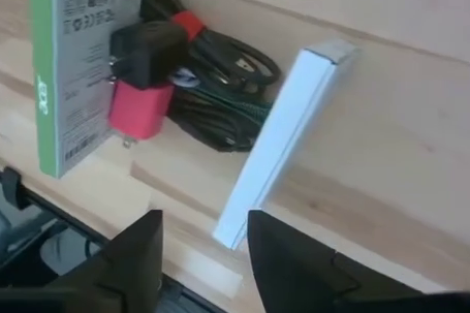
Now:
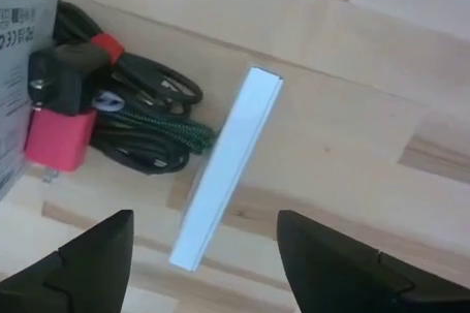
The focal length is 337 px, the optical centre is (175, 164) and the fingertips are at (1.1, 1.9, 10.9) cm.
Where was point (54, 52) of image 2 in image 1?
[132, 31]
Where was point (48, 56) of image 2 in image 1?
[125, 35]
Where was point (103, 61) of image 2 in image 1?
[176, 40]
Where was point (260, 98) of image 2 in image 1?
[308, 85]
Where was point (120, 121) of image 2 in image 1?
[197, 96]
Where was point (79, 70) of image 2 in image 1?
[148, 49]
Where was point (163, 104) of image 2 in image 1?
[238, 83]
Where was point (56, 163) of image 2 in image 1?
[131, 131]
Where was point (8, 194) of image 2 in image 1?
[95, 151]
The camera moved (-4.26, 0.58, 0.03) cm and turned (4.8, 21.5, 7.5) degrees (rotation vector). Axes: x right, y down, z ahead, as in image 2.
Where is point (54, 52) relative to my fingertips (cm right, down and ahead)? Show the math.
Same point in image 1: (132, 31)
Lens distortion: small
Without the rotation = (132, 31) rotated by (-4.8, -21.5, -7.5) degrees = (-24, 63)
Shift in x = -24 - 54 = -78 px
Pixels from centre = -24 - 175 = -199 px
Depth = (focal length * move right - pixels from centre * move ahead) / shift = (337 * (-4.26) - (-199) * 0.03) / (-78) = (-1435.62 - (-5.97)) / (-78) = -1429.65 / (-78) = 18.3 cm
Right of the camera = (x - centre x) * depth / focal length = (54 - 175) * 18.3 / 337 = -6.6 cm
Down from the camera = (y - centre y) * depth / focal length = (52 - 164) * 18.3 / 337 = -6.1 cm
Offset = (right, down, depth) - fingertips = (-6.6, -6.1, 18.3) - (1.1, 1.9, 10.9) = (-7.7, -8.0, 7.4) cm
Is that point where the fingertips would close? no
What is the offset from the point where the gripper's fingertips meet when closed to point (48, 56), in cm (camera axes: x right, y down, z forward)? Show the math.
Same point in image 1: (125, 35)
Lens distortion: small
Without the rotation = (125, 35) rotated by (-4.8, -21.5, -7.5) degrees = (-33, 68)
Shift in x = -33 - 48 = -81 px
Pixels from centre = -33 - 175 = -208 px
Depth = (focal length * move right - pixels from centre * move ahead) / shift = (337 * (-4.26) - (-208) * 0.03) / (-81) = (-1435.62 - (-6.24)) / (-81) = -1429.38 / (-81) = 17.6 cm
Right of the camera = (x - centre x) * depth / focal length = (48 - 175) * 17.6 / 337 = -6.6 cm
Down from the camera = (y - centre y) * depth / focal length = (56 - 164) * 17.6 / 337 = -5.6 cm
Offset = (right, down, depth) - fingertips = (-6.6, -5.6, 17.6) - (1.1, 1.9, 10.9) = (-7.7, -7.5, 6.7) cm
Is that point where the fingertips would close? no
